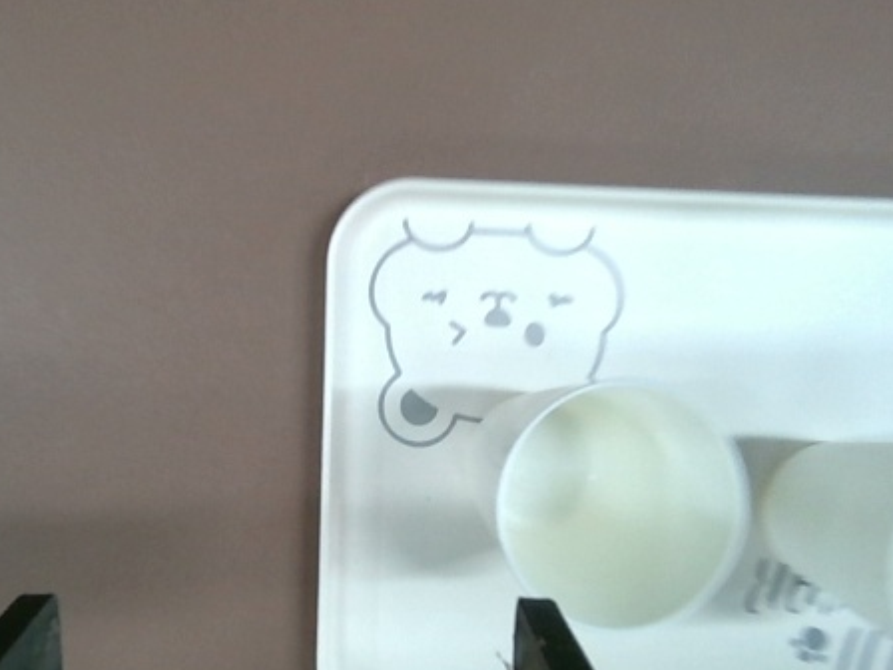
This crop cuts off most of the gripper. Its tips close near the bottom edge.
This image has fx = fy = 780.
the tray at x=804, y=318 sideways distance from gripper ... 205 mm right
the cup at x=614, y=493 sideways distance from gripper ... 124 mm right
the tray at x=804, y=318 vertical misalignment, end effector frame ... 61 mm up
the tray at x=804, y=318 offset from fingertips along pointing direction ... 161 mm
